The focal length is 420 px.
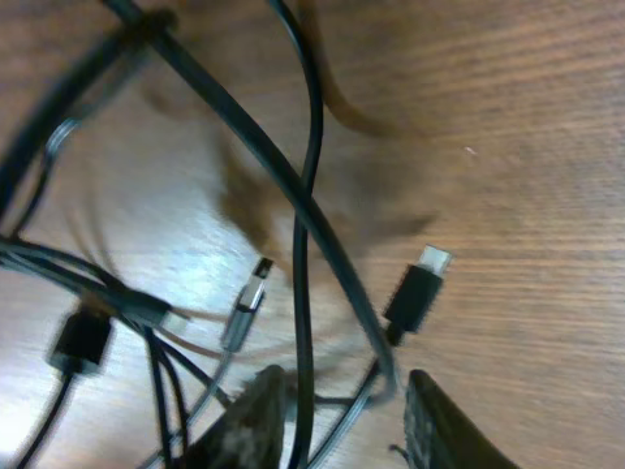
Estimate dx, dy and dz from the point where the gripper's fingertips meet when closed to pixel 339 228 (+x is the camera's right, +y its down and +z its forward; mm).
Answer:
(0, -36, 36)

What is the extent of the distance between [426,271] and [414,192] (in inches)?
0.95

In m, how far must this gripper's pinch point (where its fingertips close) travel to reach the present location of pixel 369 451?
0.097

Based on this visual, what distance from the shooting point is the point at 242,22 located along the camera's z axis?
11.6 cm

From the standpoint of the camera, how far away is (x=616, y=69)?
8.1cm

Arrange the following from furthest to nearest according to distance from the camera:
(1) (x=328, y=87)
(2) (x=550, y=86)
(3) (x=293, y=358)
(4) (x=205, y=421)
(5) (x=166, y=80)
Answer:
(4) (x=205, y=421) → (3) (x=293, y=358) → (5) (x=166, y=80) → (1) (x=328, y=87) → (2) (x=550, y=86)

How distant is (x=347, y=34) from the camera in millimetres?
104

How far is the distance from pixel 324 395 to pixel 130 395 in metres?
0.135

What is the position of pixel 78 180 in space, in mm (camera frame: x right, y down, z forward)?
(-95, -22, 181)

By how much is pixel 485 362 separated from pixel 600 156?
0.229 feet

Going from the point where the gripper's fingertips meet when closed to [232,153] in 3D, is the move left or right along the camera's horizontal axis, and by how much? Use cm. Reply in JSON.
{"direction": "left", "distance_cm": 3.3}

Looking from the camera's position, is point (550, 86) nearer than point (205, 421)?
Yes

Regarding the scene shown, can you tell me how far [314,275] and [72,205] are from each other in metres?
0.117

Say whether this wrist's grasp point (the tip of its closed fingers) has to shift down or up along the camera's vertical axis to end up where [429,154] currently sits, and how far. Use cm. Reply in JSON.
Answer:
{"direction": "up", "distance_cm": 5.5}

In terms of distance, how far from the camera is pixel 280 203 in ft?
0.451

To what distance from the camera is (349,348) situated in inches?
5.98

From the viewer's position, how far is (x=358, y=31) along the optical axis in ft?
0.336

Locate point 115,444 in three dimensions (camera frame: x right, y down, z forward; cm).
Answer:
(-13.1, 14.1, 29.3)

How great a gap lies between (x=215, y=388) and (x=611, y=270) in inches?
6.73

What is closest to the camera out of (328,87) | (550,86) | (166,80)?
(550,86)

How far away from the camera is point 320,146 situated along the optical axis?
0.120m

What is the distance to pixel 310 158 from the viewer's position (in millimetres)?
121

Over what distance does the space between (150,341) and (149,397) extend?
57 mm

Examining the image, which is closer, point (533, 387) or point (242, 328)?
point (533, 387)

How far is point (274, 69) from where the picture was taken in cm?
11.8

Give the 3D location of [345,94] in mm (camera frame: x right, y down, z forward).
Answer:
(9, -37, 111)

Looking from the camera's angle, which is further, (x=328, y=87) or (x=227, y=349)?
(x=227, y=349)
